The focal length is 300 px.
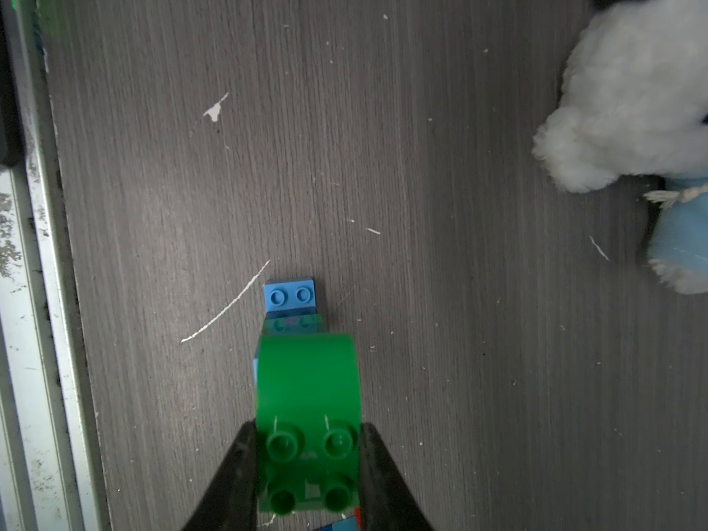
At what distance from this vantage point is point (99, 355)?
178mm

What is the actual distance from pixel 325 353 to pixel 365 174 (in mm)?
142

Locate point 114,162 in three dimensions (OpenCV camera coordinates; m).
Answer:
(-0.154, -0.062, 0.172)

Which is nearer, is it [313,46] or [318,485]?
[318,485]

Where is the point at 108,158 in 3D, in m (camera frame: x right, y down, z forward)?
(-0.158, -0.064, 0.171)

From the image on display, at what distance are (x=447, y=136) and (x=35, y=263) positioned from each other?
28.8 centimetres

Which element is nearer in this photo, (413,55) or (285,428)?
(285,428)

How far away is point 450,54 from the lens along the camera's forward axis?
21.5 cm

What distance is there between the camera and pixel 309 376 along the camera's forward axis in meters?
0.089

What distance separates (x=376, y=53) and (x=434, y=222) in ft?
0.373

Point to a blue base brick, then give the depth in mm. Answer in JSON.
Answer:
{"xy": [289, 294], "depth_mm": 184}

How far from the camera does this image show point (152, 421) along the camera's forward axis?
0.189 m

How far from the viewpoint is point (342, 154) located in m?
0.203

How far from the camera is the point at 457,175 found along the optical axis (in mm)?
222

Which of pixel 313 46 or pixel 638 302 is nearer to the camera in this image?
pixel 313 46

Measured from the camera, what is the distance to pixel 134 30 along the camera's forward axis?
6.69 inches

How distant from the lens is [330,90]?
19.9 cm

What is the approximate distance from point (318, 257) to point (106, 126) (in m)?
0.157
